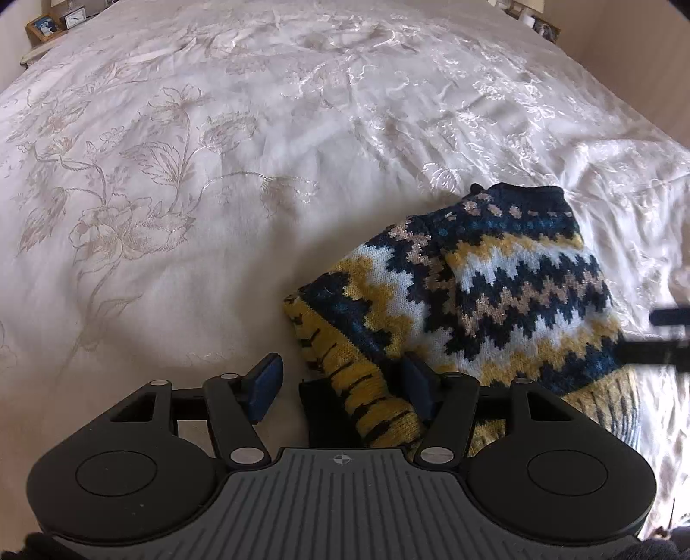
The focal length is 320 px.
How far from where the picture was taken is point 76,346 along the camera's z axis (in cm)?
12.4

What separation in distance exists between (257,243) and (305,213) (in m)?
0.034

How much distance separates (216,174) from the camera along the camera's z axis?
0.194 meters

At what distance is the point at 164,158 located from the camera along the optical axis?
0.632 feet

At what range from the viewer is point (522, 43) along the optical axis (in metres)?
0.693

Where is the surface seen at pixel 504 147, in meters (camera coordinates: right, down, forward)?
(0.168, -0.143, 0.278)

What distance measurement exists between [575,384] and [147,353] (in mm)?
220

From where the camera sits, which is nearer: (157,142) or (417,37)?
(157,142)

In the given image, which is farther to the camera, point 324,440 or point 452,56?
point 452,56

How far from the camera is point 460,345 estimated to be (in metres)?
0.137

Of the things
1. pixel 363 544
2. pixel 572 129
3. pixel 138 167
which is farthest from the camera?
pixel 572 129

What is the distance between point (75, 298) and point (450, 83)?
0.442m

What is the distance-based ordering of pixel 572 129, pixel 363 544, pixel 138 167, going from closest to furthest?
pixel 363 544, pixel 138 167, pixel 572 129

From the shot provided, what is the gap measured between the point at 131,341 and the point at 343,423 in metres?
0.109

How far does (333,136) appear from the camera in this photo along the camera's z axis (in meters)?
0.235

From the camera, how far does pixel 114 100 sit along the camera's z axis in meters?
0.225

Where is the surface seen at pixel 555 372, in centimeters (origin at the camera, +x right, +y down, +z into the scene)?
(11.1, 4.5, 13.6)

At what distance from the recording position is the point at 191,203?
178 millimetres

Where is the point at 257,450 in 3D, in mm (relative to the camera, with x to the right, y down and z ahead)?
(-19, 36, 63)

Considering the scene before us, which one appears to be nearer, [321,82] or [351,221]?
[351,221]

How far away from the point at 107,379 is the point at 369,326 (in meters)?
0.129

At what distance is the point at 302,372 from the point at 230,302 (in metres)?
0.050

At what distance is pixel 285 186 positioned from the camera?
19.7 centimetres
